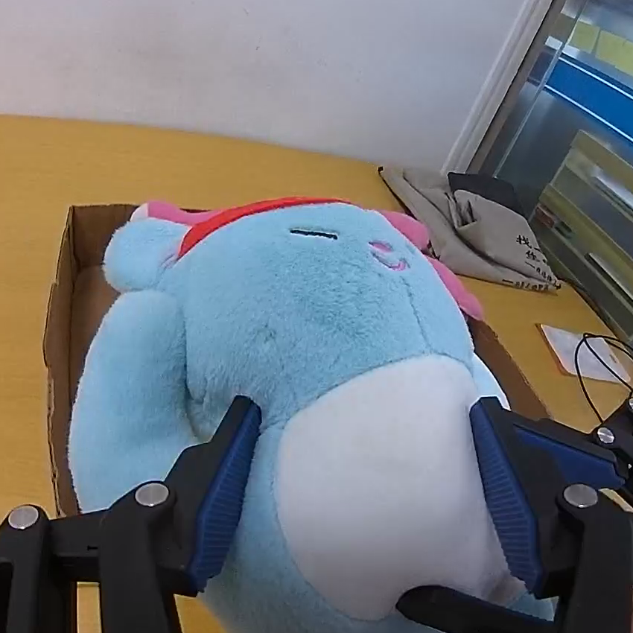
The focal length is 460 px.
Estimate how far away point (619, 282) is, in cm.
85.2
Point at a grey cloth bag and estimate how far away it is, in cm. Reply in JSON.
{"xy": [476, 236], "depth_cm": 78.4}
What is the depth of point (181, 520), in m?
0.07
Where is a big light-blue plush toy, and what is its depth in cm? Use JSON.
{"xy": [307, 307], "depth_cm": 11.4}
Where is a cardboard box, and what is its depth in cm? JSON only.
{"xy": [79, 300], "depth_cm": 38.1}
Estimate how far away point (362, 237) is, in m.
0.13
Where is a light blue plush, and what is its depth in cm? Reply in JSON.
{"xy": [269, 313], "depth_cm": 11.2}
